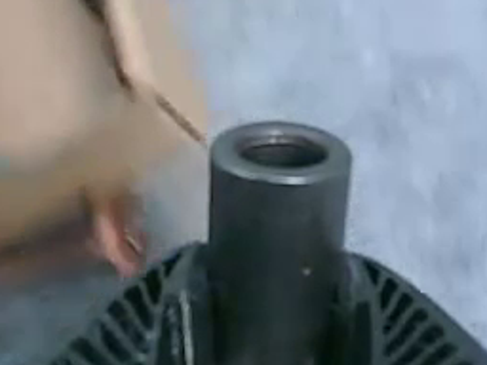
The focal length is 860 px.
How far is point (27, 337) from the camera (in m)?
0.23
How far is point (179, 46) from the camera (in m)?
0.24
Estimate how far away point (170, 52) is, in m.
0.22
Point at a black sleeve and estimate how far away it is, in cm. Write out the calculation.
Position in the image: (280, 225)
Edges: (210, 264), (344, 267)
Size in the image = √((344 - 210)² + (267 - 264)²) = 134 px
True size ≈ 1.8 cm
Distance from the camera = focal length × true size / size in the image = 860 × 1.8 / 134 = 11.6 cm
